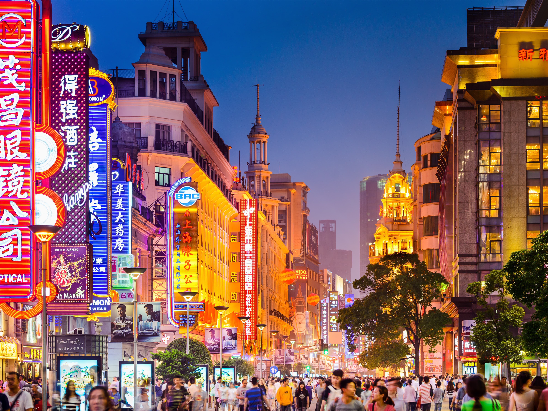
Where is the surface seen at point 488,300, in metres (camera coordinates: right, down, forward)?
(17.39, 7.65, 67.85)

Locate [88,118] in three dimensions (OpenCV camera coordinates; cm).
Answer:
(-830, -389, 3742)

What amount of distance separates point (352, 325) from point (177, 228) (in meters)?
17.6

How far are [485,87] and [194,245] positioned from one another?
29.7 meters

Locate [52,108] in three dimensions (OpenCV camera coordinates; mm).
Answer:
(-9715, -4267, 36758)

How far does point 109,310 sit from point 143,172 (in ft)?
90.9

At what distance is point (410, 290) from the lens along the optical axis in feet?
221

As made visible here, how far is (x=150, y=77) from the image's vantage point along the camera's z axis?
6985 centimetres

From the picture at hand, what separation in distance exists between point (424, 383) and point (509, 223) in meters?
39.6

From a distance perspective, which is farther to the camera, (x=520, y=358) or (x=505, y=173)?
(x=505, y=173)

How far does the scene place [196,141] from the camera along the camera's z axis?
257 feet

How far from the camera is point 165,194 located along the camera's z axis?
2524 inches

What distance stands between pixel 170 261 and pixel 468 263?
27.0 m

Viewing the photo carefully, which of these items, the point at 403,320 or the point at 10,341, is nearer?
the point at 10,341

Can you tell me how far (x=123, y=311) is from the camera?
1676 inches

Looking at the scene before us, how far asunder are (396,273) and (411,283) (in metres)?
2.71

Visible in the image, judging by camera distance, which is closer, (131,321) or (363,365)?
(131,321)

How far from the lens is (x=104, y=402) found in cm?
1163

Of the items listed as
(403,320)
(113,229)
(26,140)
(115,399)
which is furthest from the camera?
(403,320)

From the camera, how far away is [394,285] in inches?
2671

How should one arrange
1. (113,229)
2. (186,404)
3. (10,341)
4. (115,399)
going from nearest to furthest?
1. (186,404)
2. (115,399)
3. (10,341)
4. (113,229)

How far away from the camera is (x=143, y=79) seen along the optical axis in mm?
70349

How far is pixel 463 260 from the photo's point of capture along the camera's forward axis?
71539 mm
